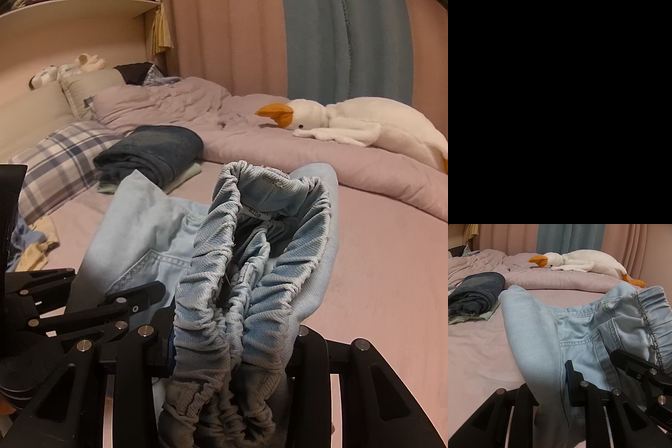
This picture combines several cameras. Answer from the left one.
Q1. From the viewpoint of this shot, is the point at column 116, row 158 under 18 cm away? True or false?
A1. False.

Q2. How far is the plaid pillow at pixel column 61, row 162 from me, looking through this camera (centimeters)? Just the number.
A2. 45.4

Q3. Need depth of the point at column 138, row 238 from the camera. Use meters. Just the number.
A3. 0.164

